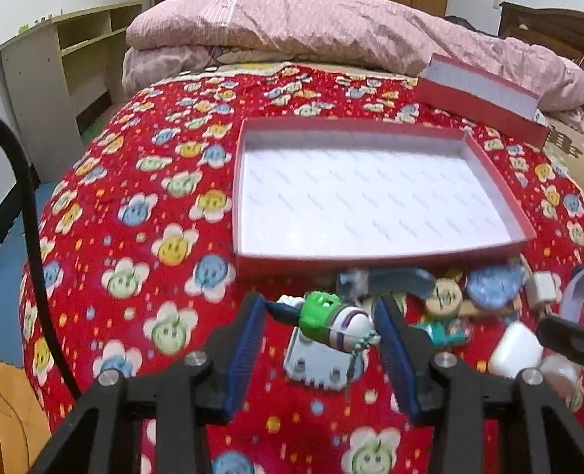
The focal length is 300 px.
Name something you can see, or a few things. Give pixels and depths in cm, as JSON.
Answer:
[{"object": "green-and-white toy", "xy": [335, 321], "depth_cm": 11.3}, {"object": "red box", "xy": [382, 193], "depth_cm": 29.4}, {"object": "bed", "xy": [142, 262], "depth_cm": 23.2}]

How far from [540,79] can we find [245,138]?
0.963 m

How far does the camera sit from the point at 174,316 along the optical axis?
208 mm

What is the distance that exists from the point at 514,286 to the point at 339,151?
235 millimetres

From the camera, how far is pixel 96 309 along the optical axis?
19.8cm

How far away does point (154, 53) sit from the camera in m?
0.676

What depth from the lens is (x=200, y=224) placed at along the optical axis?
259 millimetres

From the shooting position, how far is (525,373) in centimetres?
5.8

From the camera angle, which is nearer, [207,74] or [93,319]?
[93,319]

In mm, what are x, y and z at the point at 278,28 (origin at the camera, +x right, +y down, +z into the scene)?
(-47, -556, 670)

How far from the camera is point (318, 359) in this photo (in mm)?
192

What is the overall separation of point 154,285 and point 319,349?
136 millimetres

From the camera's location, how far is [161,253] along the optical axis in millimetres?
240

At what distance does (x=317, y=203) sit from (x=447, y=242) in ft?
0.426

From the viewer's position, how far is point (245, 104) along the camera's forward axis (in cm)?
44.5

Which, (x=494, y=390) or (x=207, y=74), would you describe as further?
(x=207, y=74)

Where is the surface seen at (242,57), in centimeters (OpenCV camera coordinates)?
(-14.1, -47.4, 70.0)

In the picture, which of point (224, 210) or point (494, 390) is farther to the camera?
point (224, 210)
